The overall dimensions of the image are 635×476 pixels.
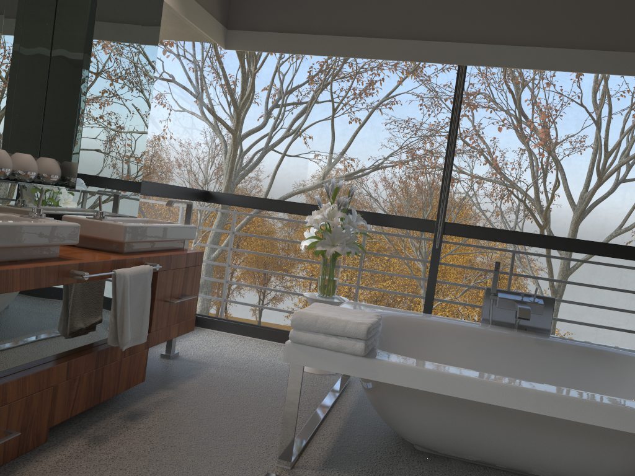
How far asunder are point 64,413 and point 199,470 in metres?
0.62

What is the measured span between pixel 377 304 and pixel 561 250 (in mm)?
54368

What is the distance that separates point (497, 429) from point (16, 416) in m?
1.84

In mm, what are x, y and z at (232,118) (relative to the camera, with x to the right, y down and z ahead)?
(-2950, -3990, 19165)

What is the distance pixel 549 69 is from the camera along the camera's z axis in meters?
3.70

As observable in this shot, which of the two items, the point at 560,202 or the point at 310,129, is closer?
the point at 560,202

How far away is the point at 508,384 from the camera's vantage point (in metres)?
2.00

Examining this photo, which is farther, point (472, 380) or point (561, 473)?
point (561, 473)

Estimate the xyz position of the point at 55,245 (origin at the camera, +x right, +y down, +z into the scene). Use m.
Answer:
(-1.05, 0.05, 2.20)

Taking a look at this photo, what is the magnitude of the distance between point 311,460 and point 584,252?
2433mm

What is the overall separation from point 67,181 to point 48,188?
7.1 inches

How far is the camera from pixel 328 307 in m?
2.37

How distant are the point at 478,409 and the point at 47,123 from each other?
8.10 feet

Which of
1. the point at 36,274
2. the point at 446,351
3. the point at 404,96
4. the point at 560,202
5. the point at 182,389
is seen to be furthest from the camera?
the point at 404,96

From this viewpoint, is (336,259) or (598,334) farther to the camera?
(598,334)

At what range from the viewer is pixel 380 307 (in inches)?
132

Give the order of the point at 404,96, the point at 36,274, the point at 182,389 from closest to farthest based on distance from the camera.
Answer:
the point at 36,274 → the point at 182,389 → the point at 404,96

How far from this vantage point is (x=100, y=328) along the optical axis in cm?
246

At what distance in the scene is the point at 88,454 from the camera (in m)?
2.10

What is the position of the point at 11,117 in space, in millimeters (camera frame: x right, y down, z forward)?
(-1457, -548, 2617)

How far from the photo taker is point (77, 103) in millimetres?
2767

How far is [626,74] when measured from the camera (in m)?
3.59

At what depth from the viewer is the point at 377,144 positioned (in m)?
6.01
